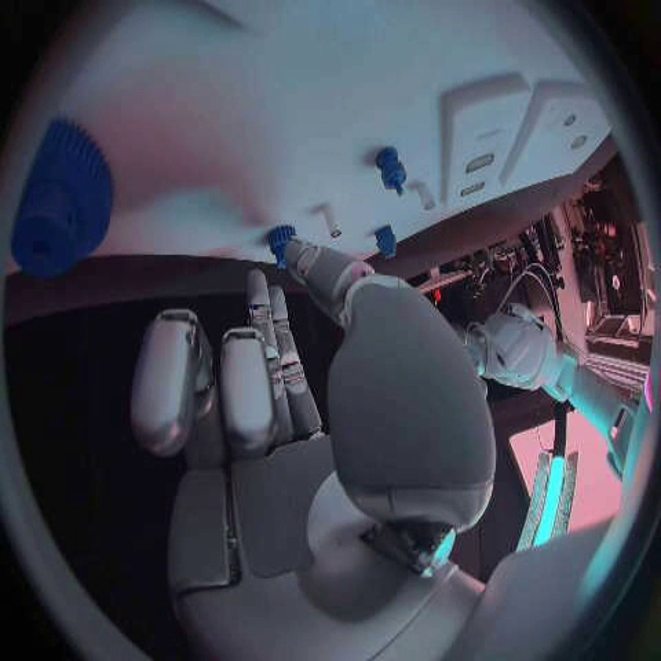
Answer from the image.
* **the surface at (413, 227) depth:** 7.8 inches
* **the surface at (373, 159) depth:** 3.5 inches
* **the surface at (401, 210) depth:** 6.0 inches
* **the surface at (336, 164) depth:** 3.4 inches
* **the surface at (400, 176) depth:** 3.4 inches
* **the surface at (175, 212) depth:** 2.8 inches
